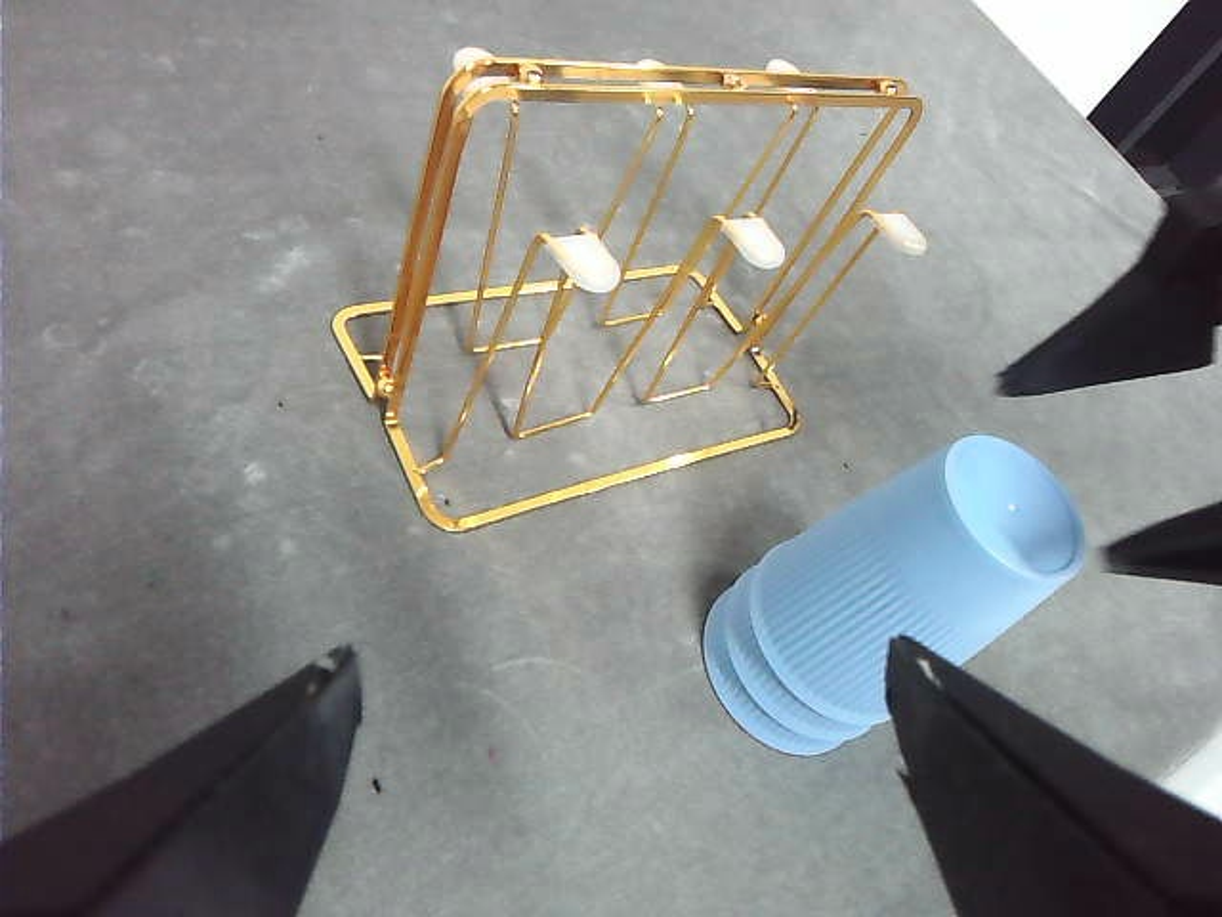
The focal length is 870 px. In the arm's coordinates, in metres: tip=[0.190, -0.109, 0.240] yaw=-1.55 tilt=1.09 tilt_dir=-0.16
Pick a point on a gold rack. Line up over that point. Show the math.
Gold rack: at (485, 77)
Spot straight below the gripper: below the picture
Gap right in the picture ≈ -0.036 m
Gap up in the picture ≈ 0.218 m
Picture right, in the arm's axes = (cos(yaw), sin(yaw)) = (cos(-1.55), sin(-1.55)) = (0.021, -1.000)
Picture up, in the arm's axes = (-sin(yaw), cos(yaw)) = (1.000, 0.021)
Move = gap right · picture right + gap up · picture up = -0.036 · (0.021, -1.000) + 0.218 · (1.000, 0.021) = (0.217, 0.041) m
New position = tip + move = (0.190, -0.109) + (0.217, 0.041) = (0.407, -0.068) m
Length of the move = √(0.217² + 0.041²) = 0.221 m
Lined up before the move (within 0.02 m)? 0.221 ≥ 0.02, so no
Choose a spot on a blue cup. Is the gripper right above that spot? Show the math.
Blue cup: at (951, 549)
Spot straight below the gripper: below the picture
Gap right in the picture ≈ 0.125 m
Gap up in the picture ≈ 0.091 m
Picture right, in the arm's axes = (cos(yaw), sin(yaw)) = (cos(-1.55), sin(-1.55)) = (0.021, -1.000)
Picture up, in the arm's axes = (-sin(yaw), cos(yaw)) = (1.000, 0.021)
Move = gap right · picture right + gap up · picture up = 0.125 · (0.021, -1.000) + 0.091 · (1.000, 0.021) = (0.094, -0.123) m
New position = tip + move = (0.190, -0.109) + (0.094, -0.123) = (0.284, -0.232) m
Length of the move = √(0.094² + (-0.123)²) = 0.155 m
Lined up (within 0.02 m)? 0.155 ≥ 0.02, so no
